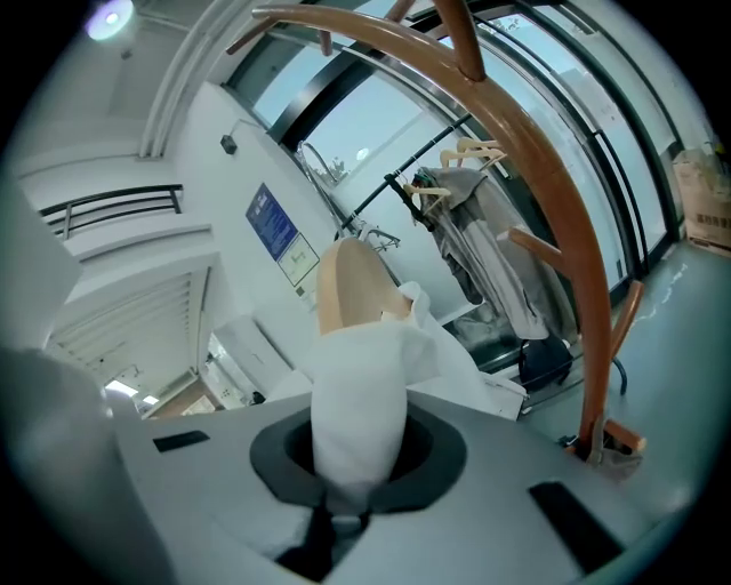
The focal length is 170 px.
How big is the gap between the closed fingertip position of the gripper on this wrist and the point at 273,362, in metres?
1.543

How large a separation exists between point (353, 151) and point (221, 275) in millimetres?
1628

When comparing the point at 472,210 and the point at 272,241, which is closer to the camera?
the point at 472,210

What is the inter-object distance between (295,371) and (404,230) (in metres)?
1.424

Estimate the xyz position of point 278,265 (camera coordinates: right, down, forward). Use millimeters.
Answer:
(-586, -211, 1073)

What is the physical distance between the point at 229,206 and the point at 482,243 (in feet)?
5.543

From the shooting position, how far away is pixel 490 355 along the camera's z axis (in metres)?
1.210

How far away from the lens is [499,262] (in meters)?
0.561

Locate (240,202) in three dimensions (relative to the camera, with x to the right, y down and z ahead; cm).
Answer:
(-92.0, -69.3, 101.2)

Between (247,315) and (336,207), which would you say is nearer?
(336,207)

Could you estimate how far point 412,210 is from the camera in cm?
66.7

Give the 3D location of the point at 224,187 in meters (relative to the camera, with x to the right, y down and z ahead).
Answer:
(-1.137, -0.880, 1.021)

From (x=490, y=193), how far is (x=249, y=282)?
1.586 metres

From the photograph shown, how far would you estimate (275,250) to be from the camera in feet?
3.403

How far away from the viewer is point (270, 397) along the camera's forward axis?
111.7 centimetres

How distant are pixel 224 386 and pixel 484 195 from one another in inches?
95.03

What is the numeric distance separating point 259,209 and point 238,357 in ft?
3.611

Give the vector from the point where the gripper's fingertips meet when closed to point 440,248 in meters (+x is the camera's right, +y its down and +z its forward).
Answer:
(0.381, -0.298, 0.708)

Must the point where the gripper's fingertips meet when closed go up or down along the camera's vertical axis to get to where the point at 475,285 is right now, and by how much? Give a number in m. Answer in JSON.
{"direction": "up", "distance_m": 0.115}

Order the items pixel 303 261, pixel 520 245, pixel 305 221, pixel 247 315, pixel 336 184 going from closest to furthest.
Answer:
1. pixel 520 245
2. pixel 305 221
3. pixel 303 261
4. pixel 336 184
5. pixel 247 315

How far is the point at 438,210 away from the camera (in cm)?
61.3

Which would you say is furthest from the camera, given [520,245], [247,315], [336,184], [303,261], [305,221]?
[247,315]

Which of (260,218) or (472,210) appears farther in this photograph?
(260,218)

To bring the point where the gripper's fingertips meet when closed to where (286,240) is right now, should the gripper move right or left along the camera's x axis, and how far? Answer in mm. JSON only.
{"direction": "left", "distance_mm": 483}

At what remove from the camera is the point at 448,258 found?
0.815 m

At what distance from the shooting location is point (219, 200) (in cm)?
108.5

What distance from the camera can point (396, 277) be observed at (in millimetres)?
1169
